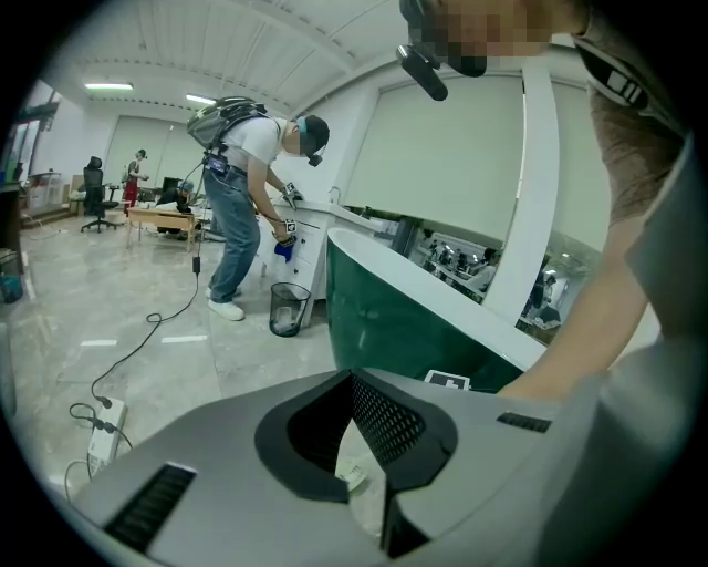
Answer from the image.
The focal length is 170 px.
(1) Looking at this photo, what's the depth of the wastebasket at pixel (288, 308)?
Solution: about 92.7 cm
(2) From this vantage point, how far off is the surface at (319, 168)?
Solution: about 180.9 cm
(3) Which sits closer to the camera, the surface at (430, 312) or the surface at (355, 322), in this frame?
Solution: the surface at (430, 312)
(4) If I'm looking through this camera, how far away is the surface at (393, 197)?
Solution: about 133.2 cm
(5) How much farther off is the surface at (240, 364) than the surface at (361, 337)?
Solution: about 18.8 cm
(6) What's the range from the camera to the surface at (472, 237)?
Solution: about 103.6 cm
